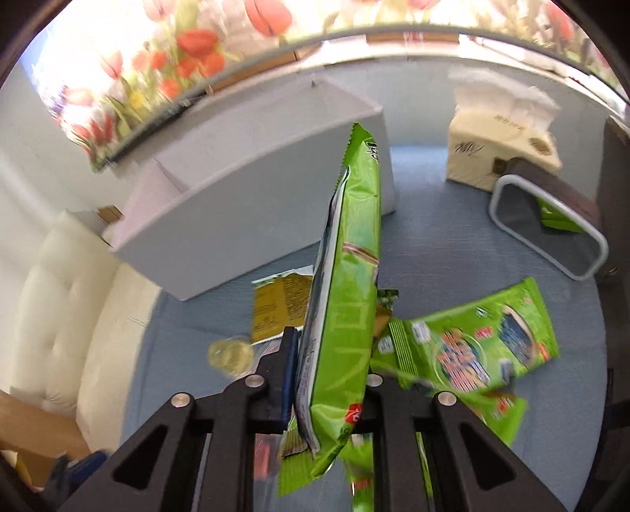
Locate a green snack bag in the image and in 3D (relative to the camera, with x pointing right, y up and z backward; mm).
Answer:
(346, 314), at (11, -13, -73)

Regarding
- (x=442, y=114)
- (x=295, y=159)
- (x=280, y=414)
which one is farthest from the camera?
(x=442, y=114)

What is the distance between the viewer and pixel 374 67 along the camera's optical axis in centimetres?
28.0

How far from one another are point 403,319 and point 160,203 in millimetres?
342

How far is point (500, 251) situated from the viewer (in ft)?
0.58

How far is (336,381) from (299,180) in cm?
17.7

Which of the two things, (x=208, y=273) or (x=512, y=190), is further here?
(x=208, y=273)

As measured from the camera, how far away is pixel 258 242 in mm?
247

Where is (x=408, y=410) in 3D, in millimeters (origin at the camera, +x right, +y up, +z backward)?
(30, -43, -62)

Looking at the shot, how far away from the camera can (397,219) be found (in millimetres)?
237

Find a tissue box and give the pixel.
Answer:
(499, 145)

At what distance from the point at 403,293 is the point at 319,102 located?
0.31m

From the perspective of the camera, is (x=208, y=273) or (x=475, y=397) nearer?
(x=475, y=397)

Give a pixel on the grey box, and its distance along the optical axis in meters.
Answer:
[243, 205], 0.207 meters

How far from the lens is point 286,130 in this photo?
1.099 ft

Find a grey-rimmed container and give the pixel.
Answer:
[551, 227]

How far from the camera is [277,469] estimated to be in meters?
0.15

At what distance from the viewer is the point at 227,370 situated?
20.9cm

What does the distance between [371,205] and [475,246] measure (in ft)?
0.56

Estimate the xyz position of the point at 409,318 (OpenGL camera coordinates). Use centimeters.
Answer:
(8.0, -3.8, -18.2)

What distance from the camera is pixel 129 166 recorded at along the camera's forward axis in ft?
1.92
